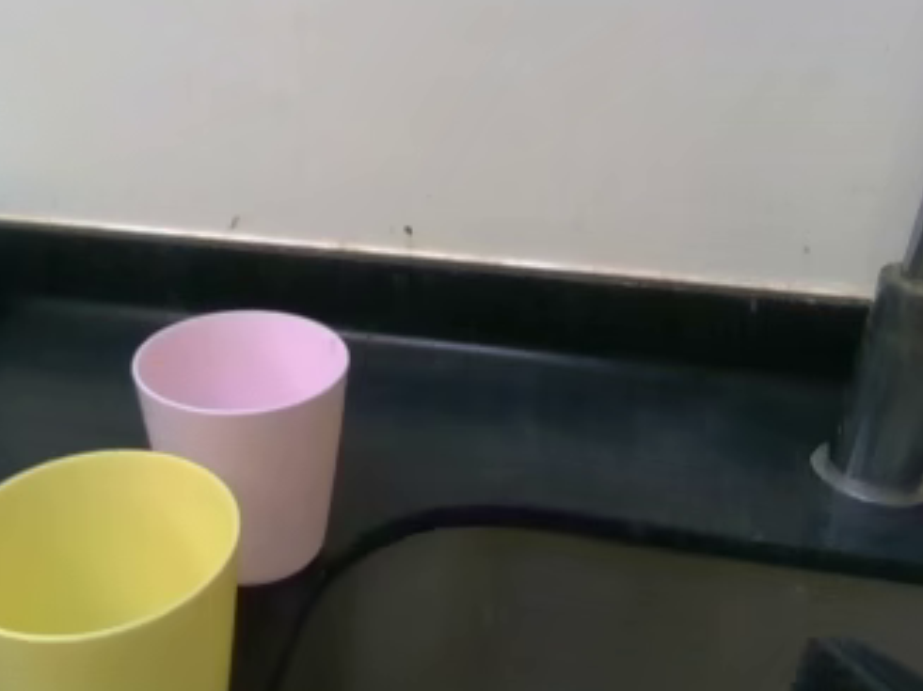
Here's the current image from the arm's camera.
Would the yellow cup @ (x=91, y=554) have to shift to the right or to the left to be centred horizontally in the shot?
right

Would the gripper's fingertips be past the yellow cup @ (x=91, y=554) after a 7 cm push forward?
no

